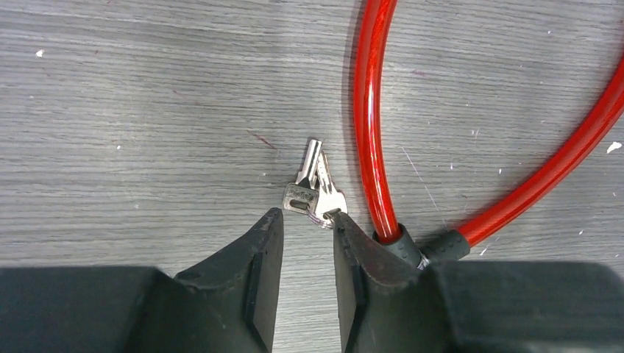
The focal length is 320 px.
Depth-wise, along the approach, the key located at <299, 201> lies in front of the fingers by 2 cm.
